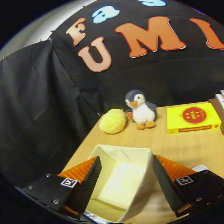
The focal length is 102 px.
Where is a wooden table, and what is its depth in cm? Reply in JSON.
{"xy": [202, 145], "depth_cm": 30.3}
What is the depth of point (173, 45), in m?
0.42
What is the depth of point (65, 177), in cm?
7.4
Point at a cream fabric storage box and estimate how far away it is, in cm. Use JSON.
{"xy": [122, 150], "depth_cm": 28.7}
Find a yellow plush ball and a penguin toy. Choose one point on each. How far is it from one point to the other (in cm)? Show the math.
Yellow plush ball: at (113, 121), depth ≈ 54.7 cm
Penguin toy: at (140, 109), depth ≈ 50.6 cm
Difference across the image ≈ 16.1 cm
Depth difference = 54.7 - 50.6 = 4.1 cm
Distance = sqrt(difference across the image^2 + depth difference^2) = sqrt(16.1^2 + 4.1^2) = 16.6 cm
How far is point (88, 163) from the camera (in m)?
0.11
